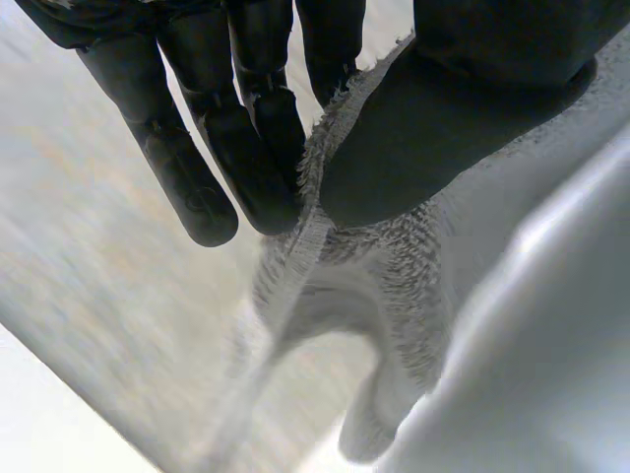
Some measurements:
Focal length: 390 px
Operator: In this picture, how far from the camera is point 51,93?
Robot: approx. 578 mm
Operator: How far apart are point 69,415 and point 55,124 in real space, point to point?
Robot: approx. 417 mm
Operator: Depth of point 210,255 from the viewer?
Robot: approx. 579 mm
Operator: how far apart point 85,224 and point 166,307
Robot: approx. 174 mm
